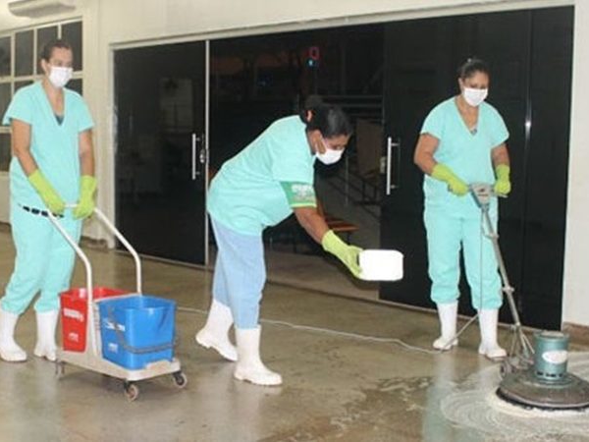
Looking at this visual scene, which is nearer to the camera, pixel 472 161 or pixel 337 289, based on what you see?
pixel 472 161

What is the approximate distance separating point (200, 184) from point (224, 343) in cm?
300

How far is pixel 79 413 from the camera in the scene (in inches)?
132

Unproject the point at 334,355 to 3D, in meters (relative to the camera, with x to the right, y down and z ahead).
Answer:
(0.20, 0.68, 4.27)

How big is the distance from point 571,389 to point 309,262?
4.21 metres

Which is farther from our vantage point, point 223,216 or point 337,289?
point 337,289

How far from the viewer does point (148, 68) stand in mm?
7283

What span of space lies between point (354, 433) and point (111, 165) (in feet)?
16.8

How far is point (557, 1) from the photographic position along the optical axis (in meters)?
4.58

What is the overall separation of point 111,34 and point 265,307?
11.2 ft

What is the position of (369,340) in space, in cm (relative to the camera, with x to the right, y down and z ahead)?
(41, 65, 458)

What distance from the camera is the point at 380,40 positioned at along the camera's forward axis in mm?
6979

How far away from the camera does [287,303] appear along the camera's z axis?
18.4ft

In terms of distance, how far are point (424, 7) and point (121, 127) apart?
3.46 m

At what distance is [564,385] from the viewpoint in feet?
11.0

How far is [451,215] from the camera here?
4.20 metres

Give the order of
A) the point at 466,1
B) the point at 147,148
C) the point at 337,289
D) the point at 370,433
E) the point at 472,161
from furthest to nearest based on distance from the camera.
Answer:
the point at 147,148, the point at 337,289, the point at 466,1, the point at 472,161, the point at 370,433

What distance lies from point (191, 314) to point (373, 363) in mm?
1477

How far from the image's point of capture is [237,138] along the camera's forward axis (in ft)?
25.3

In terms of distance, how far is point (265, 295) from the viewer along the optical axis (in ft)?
19.4

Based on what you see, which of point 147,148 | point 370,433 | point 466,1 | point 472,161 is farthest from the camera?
point 147,148

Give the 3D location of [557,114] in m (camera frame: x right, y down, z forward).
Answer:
(1.44, -0.58, 4.67)

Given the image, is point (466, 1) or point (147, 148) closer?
point (466, 1)
